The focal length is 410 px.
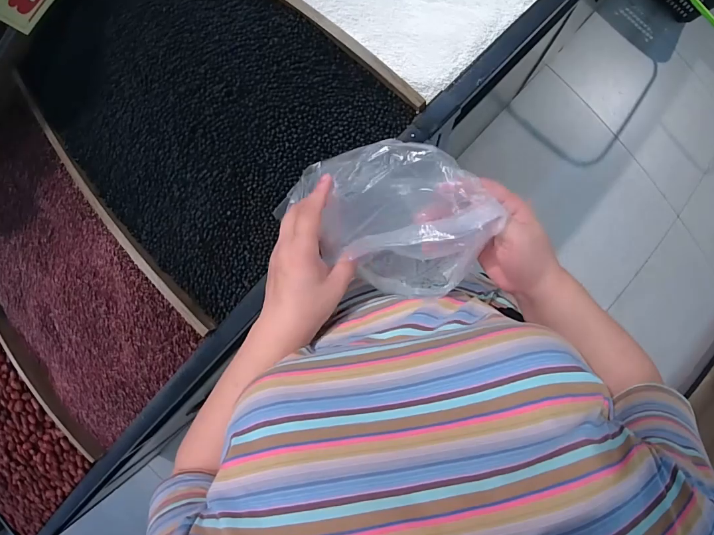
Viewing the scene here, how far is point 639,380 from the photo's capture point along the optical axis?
326mm

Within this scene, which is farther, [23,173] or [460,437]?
[23,173]

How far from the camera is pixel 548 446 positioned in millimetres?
196

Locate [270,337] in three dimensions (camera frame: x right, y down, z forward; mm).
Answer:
(-76, 63, 356)

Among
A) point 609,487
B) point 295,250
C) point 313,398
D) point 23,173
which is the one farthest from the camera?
point 23,173

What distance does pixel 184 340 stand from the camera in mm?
611

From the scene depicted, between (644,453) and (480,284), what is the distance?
275mm

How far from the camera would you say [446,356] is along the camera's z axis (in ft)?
0.860

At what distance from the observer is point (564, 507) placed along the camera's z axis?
0.533ft

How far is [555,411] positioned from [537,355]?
4.3 cm

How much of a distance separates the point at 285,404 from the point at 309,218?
0.170m

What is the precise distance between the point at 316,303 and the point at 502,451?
21.3 cm

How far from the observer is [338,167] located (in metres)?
0.377

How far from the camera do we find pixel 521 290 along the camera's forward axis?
345mm

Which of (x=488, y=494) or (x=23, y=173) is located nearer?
(x=488, y=494)

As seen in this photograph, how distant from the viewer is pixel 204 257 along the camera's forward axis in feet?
1.801

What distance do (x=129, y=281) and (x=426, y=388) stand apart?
1.652 feet

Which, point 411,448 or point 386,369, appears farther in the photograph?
point 386,369

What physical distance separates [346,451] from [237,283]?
1.240 feet

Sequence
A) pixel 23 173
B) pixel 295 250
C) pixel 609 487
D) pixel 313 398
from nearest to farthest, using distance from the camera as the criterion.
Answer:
pixel 609 487 → pixel 313 398 → pixel 295 250 → pixel 23 173

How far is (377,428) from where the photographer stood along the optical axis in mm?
229

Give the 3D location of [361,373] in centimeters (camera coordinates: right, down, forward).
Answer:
(0.3, 7.0, 26.4)

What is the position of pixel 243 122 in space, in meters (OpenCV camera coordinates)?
(-0.148, -0.188, 0.495)
